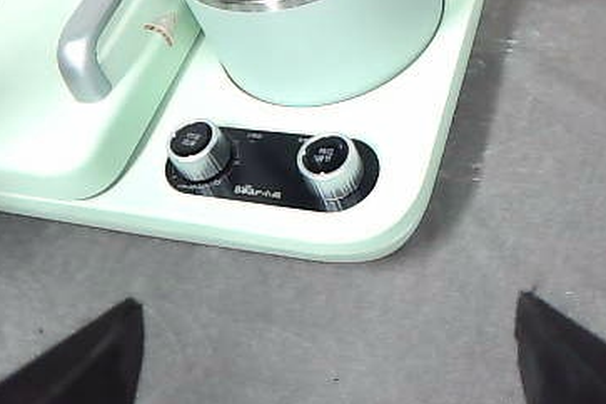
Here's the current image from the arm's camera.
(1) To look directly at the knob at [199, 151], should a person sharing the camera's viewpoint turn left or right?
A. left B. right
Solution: A. left
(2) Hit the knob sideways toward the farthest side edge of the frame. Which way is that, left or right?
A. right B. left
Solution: A. right
